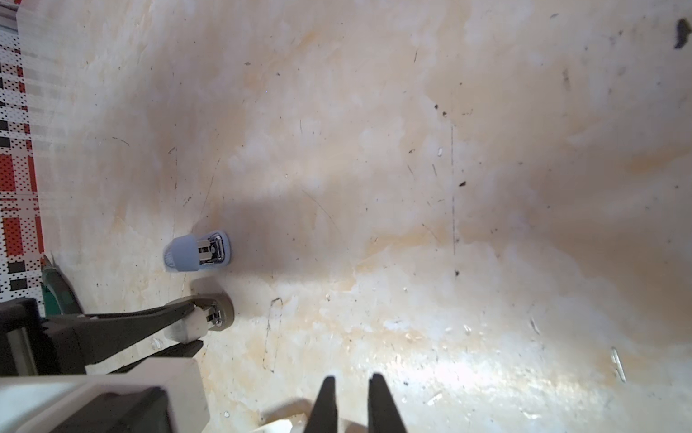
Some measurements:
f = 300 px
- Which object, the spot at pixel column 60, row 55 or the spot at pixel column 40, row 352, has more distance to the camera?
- the spot at pixel column 60, row 55
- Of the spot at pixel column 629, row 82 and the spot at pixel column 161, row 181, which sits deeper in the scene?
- the spot at pixel column 161, row 181
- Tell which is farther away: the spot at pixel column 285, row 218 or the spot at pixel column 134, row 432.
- the spot at pixel column 285, row 218
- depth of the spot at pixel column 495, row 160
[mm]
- 137 mm
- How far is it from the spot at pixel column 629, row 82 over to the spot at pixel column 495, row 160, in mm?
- 50 mm
